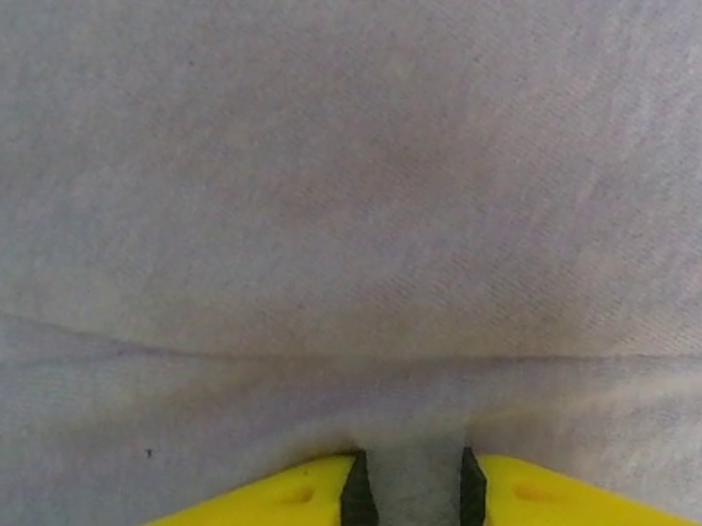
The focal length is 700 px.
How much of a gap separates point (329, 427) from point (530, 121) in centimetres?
4.6

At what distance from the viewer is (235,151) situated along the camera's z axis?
83mm

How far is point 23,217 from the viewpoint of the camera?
0.09 metres

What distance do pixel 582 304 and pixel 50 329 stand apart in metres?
0.07

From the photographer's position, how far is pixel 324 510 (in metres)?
0.08

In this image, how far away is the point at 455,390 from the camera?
0.09 metres

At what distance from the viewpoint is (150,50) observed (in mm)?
80

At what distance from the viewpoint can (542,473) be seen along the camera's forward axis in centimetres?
8.3

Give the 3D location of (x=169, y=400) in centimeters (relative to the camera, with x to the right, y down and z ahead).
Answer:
(-2.3, 1.8, 9.2)

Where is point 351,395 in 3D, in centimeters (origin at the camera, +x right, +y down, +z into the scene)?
(0.0, 1.7, 9.1)

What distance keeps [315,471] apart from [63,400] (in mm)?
34

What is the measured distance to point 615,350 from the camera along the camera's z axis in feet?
0.29

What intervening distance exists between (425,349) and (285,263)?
0.02 meters

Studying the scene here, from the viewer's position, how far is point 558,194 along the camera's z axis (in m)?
0.08

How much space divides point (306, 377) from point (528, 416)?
0.097ft

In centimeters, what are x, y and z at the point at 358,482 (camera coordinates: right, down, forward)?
(0.1, 2.7, 8.8)

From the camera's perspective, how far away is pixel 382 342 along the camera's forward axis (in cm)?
8.9
